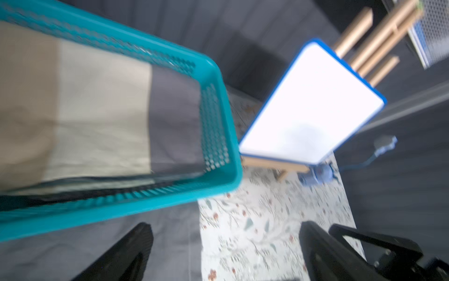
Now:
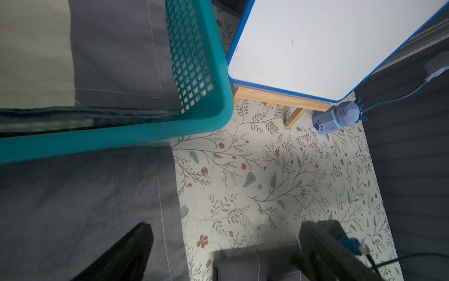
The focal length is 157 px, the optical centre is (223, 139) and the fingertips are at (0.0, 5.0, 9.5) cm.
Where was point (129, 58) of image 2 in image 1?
[178, 140]
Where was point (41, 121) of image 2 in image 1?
[130, 182]
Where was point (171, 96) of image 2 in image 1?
[200, 161]
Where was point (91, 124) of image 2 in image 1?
[153, 183]
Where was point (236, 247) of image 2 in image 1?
out of view
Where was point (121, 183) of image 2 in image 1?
[166, 224]
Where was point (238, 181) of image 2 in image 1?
[239, 225]
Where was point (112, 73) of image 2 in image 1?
[169, 150]
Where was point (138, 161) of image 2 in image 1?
[177, 208]
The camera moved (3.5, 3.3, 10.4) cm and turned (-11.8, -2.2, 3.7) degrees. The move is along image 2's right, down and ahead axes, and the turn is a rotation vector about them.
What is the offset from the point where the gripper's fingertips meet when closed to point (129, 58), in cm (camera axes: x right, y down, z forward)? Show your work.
In image 1: (178, 140)
Lens distortion: small
Without the rotation = (178, 140) rotated by (11.8, 2.2, -3.7) degrees = (183, 110)
Shift in x = 183 − 129 = 54 px
Pixels from centre = 183 − 223 = -40 px
Depth = (focal length × move right − pixels from centre × move ahead) / shift = (157 × 3.5 − (-40) × 10.4) / 54 = (549.5 − (-416)) / 54 = 965.5 / 54 = 17.9 cm
Right of the camera ≈ -10.8 cm
Down from the camera ≈ -8.7 cm
From the fingertips = (right, down, depth) − fingertips = (-10.8, -8.7, 17.9) − (0.0, 5.0, 9.5) = (-10.8, -13.7, 8.4) cm
If I closed now, would that point be between the fingertips? no
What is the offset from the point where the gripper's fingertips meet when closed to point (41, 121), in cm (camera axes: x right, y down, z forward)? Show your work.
In image 1: (130, 182)
Lens distortion: small
Without the rotation = (130, 182) rotated by (11.8, 2.2, -3.7) degrees = (143, 153)
Shift in x = 143 − 41 = 102 px
Pixels from centre = 143 − 223 = -80 px
Depth = (focal length × move right − pixels from centre × move ahead) / shift = (157 × 3.5 − (-80) × 10.4) / 102 = (549.5 − (-832)) / 102 = 1381.5 / 102 = 13.5 cm
Right of the camera ≈ -15.8 cm
Down from the camera ≈ -1.4 cm
From the fingertips = (right, down, depth) − fingertips = (-15.8, -1.4, 13.5) − (0.0, 5.0, 9.5) = (-15.8, -6.4, 4.0) cm
If I closed now, would that point be between the fingertips? no
